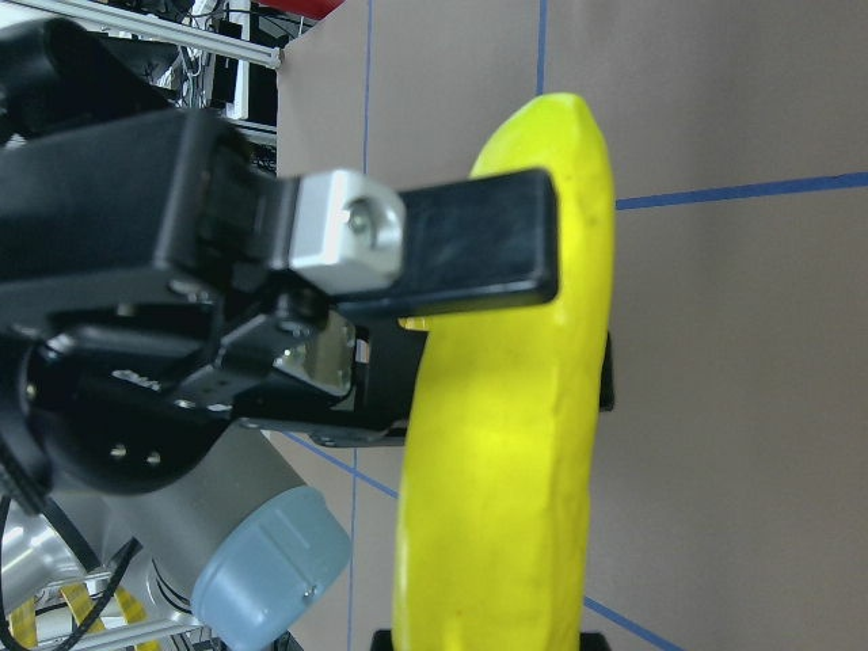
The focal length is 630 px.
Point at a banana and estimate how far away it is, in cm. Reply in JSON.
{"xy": [492, 507], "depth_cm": 12.9}
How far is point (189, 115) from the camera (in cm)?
10.4
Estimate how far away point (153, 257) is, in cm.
10.0
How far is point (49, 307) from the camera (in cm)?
11.8
